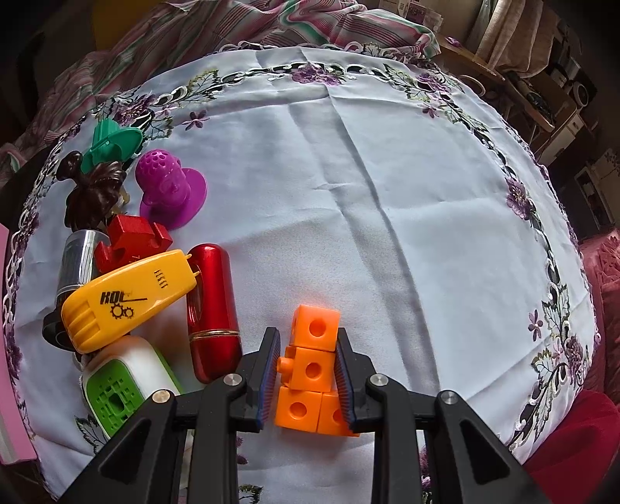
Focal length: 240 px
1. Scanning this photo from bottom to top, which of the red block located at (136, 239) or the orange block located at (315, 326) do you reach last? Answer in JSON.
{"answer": "the red block"}
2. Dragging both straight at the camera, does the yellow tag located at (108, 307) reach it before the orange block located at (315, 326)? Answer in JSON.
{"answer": "yes"}
